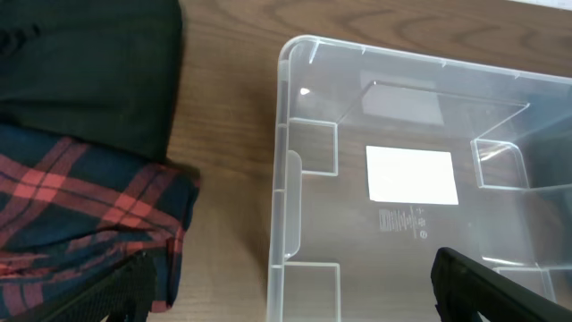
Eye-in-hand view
With respect to the gripper tips, the lateral displacement of the black garment at <90, 50> is 21 cm left.
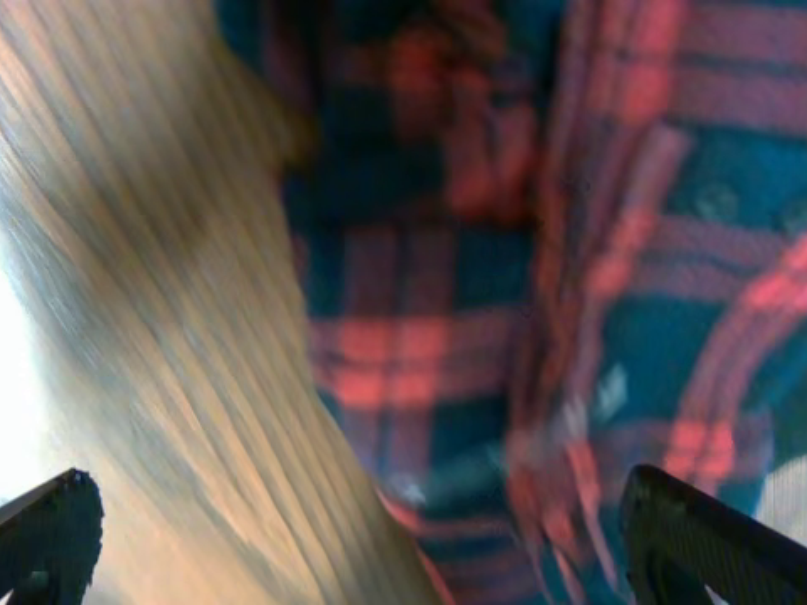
With respect to the gripper tips, the lateral displacement of the plaid shirt at <585, 209> is 7 cm right.
